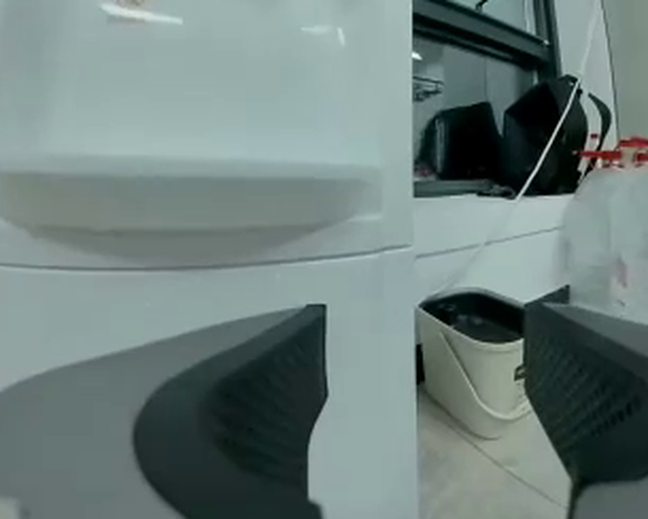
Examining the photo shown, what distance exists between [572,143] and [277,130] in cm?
94.8

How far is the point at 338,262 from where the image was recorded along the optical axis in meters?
0.211

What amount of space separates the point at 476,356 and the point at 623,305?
40.8 cm

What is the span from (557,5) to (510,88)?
0.491m

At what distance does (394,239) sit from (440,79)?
1.089 metres

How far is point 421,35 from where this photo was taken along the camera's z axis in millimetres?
916

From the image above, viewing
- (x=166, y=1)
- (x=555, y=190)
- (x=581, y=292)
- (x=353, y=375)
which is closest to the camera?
(x=166, y=1)

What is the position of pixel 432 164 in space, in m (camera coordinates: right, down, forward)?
(0.390, -0.338, 1.093)

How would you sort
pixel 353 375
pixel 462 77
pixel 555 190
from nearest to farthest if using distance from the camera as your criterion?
pixel 353 375
pixel 555 190
pixel 462 77

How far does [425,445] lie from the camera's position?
1.728 feet

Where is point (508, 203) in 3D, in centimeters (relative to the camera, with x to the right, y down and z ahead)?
(45.7, -12.3, 70.8)

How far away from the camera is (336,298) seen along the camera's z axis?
22.0 centimetres

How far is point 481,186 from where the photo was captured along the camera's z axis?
1021mm

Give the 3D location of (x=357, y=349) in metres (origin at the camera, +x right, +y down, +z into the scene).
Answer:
(0.023, 0.065, 0.239)

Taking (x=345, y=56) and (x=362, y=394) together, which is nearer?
(x=345, y=56)

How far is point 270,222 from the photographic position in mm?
181

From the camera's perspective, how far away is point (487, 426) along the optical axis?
1.587 feet

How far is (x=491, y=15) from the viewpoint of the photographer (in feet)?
2.814

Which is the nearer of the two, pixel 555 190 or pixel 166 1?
pixel 166 1

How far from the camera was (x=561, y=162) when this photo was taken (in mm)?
787

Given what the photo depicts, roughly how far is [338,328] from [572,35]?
1.569 m

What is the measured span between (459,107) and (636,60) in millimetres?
763

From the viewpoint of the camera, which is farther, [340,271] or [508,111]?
[508,111]
